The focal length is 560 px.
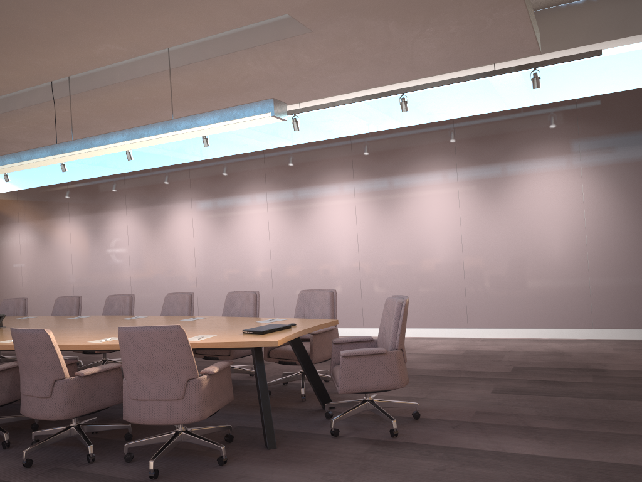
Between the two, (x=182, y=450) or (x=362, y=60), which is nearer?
(x=182, y=450)

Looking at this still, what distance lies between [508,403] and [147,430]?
2.93 m

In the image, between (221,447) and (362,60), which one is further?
(362,60)

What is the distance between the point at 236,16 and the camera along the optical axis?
4059 millimetres

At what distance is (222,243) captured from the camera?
9515mm

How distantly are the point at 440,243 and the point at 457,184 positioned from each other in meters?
0.86

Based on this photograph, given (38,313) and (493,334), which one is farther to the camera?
(38,313)

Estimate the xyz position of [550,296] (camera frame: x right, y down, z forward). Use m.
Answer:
(2.97, 0.72, 7.21)

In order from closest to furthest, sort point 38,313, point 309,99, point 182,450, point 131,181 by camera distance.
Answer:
1. point 182,450
2. point 309,99
3. point 131,181
4. point 38,313

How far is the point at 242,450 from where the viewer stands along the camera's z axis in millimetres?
3864

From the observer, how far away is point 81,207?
11023 millimetres

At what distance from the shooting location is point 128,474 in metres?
3.57

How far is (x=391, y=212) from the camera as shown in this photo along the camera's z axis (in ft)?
26.7

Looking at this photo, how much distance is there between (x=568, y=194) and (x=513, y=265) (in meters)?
1.14

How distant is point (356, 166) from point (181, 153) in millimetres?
3683

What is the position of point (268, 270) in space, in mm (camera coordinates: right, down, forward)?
(-869, 488, 9118)

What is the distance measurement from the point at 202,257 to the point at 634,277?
21.6ft

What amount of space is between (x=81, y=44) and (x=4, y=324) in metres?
3.50

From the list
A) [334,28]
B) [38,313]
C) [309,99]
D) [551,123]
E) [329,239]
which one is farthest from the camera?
[38,313]

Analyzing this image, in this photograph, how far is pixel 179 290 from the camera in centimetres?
995

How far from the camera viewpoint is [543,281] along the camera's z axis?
285 inches

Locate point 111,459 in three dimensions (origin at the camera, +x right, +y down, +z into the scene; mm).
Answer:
(-1453, 1514, 3853)

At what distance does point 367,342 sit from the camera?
4522 millimetres
